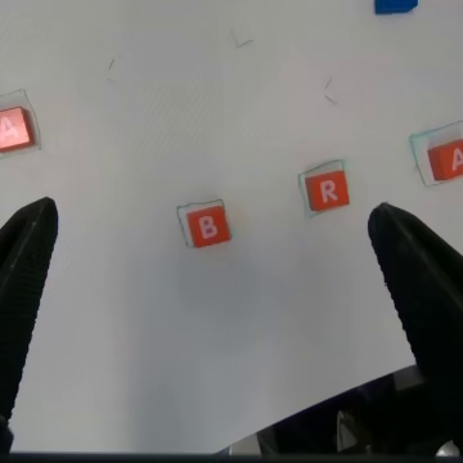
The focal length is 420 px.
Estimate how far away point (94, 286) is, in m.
0.354
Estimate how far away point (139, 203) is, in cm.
35.1
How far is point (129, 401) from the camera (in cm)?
36.6
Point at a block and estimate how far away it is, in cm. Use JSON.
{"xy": [452, 160], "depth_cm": 35.8}
